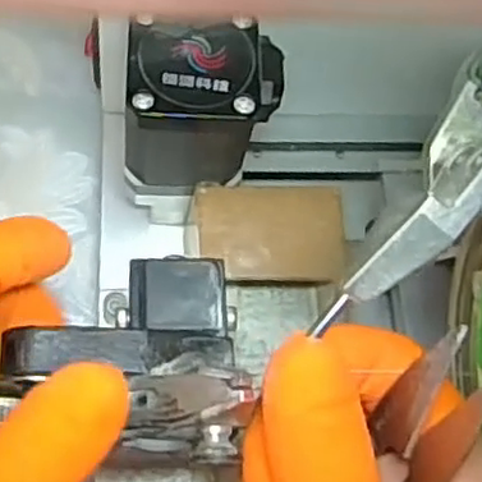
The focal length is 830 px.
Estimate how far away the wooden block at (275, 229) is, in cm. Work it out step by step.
Edge pixels: (185, 235), (344, 235)
Physical size ≈ 5.5 cm
Size in pixels = 344 - 185 = 159 px
Depth = focal length · physical size / size in pixels = 830 · 5.5 / 159 = 28.7 cm
